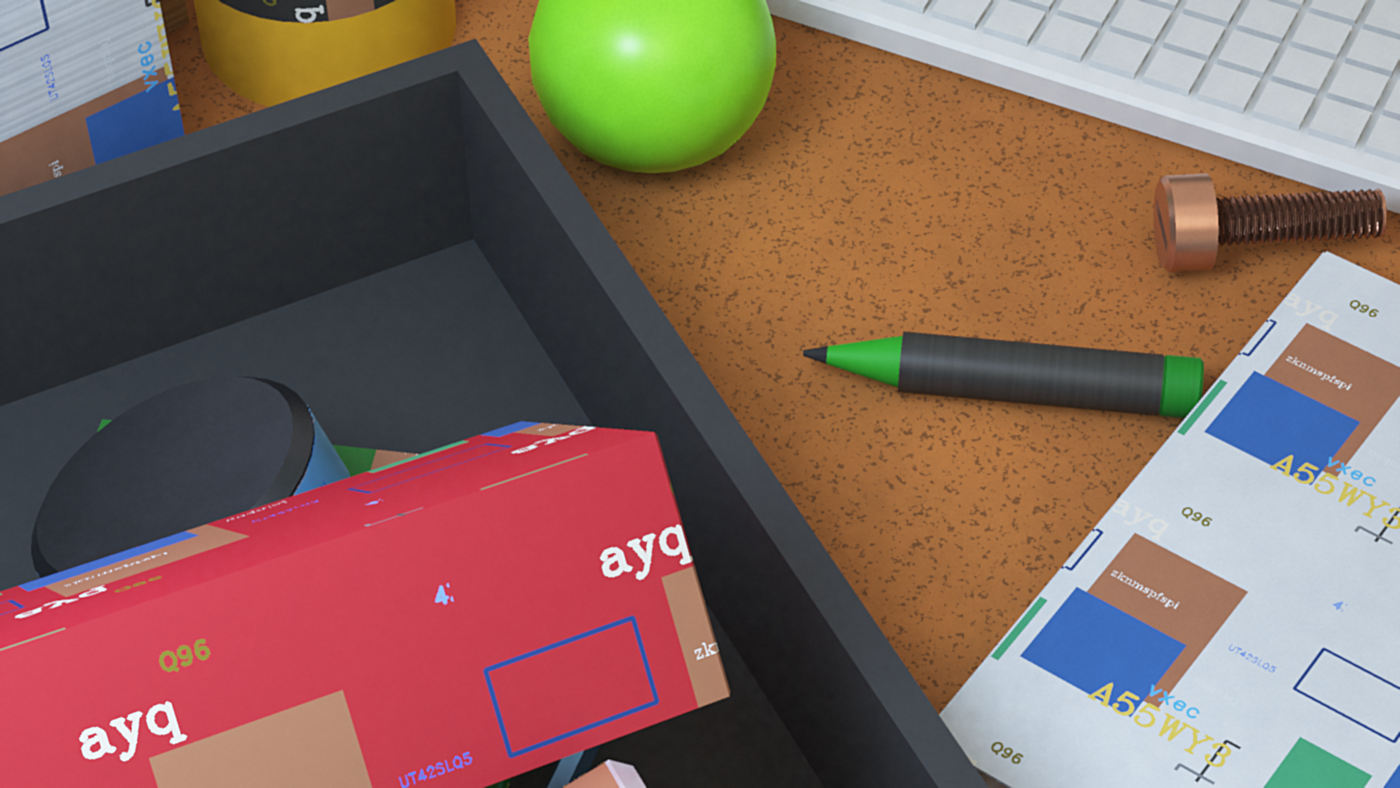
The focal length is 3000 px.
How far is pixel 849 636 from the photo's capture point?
762mm

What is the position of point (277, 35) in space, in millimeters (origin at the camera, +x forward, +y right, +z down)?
(982, -138, -117)

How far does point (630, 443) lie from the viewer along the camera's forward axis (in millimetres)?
695

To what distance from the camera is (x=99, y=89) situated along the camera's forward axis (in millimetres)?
909

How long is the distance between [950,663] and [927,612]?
0.063 feet

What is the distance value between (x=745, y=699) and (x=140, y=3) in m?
0.28

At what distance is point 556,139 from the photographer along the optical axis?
996 mm

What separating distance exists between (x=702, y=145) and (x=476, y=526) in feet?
0.97

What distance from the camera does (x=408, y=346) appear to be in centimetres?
93.0

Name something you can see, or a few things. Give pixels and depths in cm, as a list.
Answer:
- marker [1025,372]: 90.1 cm

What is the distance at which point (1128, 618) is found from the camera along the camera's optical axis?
2.740 feet

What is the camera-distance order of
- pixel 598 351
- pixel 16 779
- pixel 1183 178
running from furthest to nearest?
pixel 1183 178 > pixel 598 351 > pixel 16 779

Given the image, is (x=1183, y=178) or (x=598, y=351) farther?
(x=1183, y=178)

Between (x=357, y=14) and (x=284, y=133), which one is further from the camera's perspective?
(x=357, y=14)

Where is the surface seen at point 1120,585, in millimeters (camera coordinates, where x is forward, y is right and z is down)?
(843, 118, 54)

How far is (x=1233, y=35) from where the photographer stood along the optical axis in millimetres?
1002

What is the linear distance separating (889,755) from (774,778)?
7.0 centimetres

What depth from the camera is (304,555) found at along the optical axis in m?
0.67
